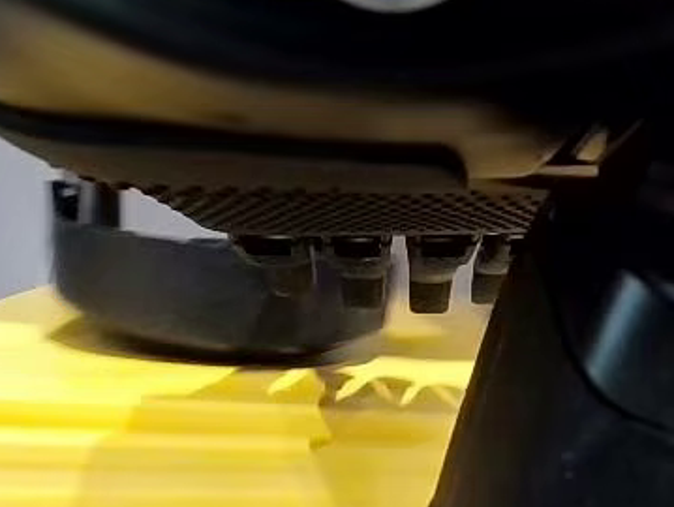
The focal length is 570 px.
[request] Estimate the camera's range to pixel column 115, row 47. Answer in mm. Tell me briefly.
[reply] About 51 mm from the camera.
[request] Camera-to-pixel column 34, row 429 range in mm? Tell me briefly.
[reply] It's 146 mm away.
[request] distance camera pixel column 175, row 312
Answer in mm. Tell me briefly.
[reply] Around 203 mm.
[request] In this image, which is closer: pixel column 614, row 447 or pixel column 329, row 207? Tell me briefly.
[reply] Pixel column 614, row 447, I think.
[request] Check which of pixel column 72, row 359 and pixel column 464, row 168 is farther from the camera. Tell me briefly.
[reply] Pixel column 72, row 359 lies farther out.
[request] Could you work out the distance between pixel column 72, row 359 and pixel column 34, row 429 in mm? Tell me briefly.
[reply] Looks like 34 mm.
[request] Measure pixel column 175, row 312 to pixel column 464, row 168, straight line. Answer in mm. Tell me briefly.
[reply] Estimated: 159 mm.
